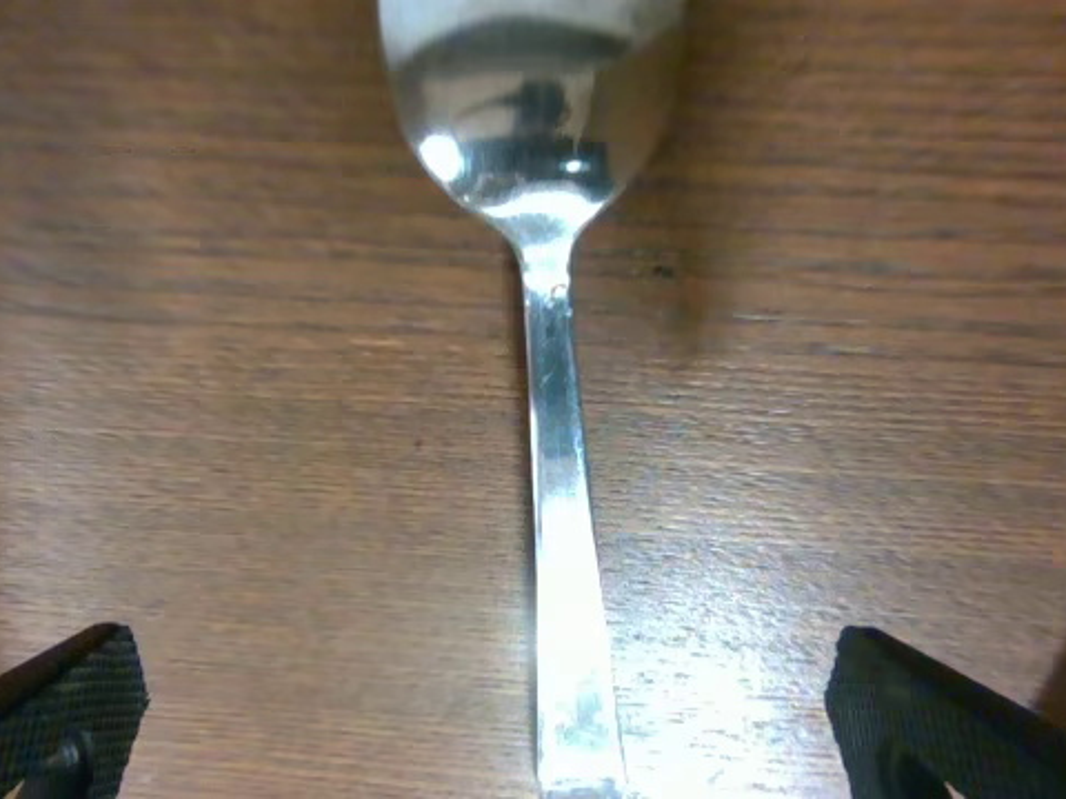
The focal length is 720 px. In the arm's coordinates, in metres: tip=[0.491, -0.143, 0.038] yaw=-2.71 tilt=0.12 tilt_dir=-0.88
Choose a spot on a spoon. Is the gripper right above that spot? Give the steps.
Spoon: at (531, 78)
Spot straight below the gripper: (485, 509)
Offset right in the picture ≈ 0.006 m
Offset up in the picture ≈ 0.073 m
Picture right, in the arm's axes = (cos(yaw), sin(yaw)) = (cos(-2.71), sin(-2.71)) = (-0.908, -0.418)
Picture up, in the arm's axes = (-sin(yaw), cos(yaw)) = (0.418, -0.908)
Move = offset right × picture right + offset up × picture up = 0.006 × (-0.908, -0.418) + 0.073 × (0.418, -0.908) = (0.025, -0.069) m
New position = tip + move = (0.491, -0.143) + (0.025, -0.069) = (0.516, -0.212) m
Distance to move = √(0.025² + (-0.069)²) = 0.073 m
Lined up (within 0.02 m)? 0.073 ≥ 0.02, so no
